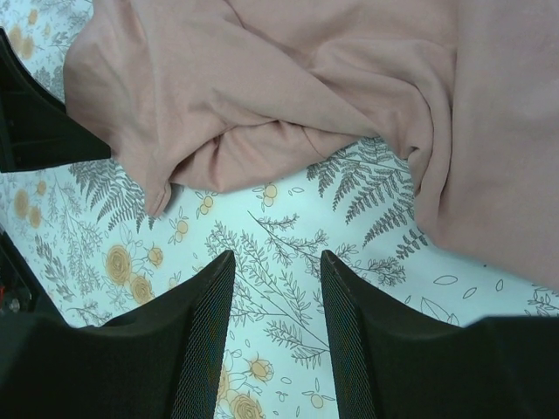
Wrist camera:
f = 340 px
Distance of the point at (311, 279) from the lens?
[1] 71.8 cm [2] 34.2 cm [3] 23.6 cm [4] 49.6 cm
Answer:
[3]
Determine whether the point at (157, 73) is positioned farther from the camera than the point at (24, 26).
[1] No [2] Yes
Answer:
[1]
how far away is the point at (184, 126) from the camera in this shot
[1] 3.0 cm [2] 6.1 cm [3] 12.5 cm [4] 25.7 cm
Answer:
[4]
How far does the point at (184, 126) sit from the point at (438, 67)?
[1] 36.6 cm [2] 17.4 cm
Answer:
[2]
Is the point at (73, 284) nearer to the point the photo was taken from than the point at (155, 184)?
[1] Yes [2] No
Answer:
[2]
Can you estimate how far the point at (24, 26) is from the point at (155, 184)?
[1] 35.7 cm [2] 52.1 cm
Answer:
[1]
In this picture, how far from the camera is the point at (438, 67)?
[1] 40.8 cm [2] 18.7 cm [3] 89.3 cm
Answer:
[2]
